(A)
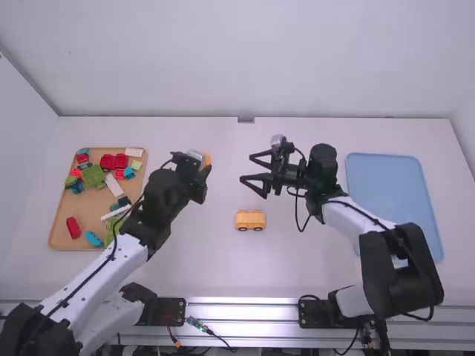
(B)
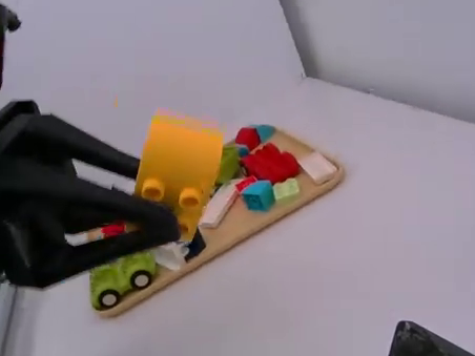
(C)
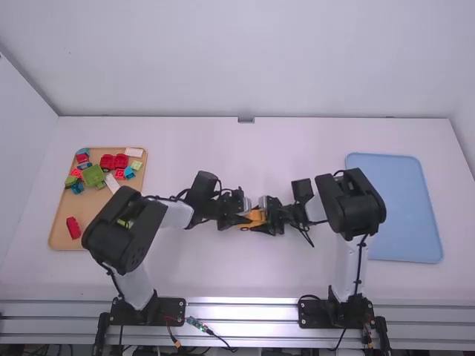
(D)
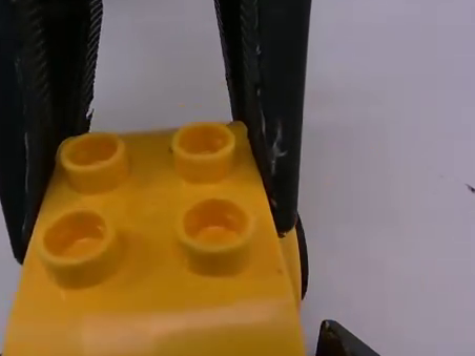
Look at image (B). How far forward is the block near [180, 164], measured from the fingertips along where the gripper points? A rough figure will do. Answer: 9 centimetres
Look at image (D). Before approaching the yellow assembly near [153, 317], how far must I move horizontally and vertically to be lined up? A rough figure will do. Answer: left 0 centimetres, up 3 centimetres
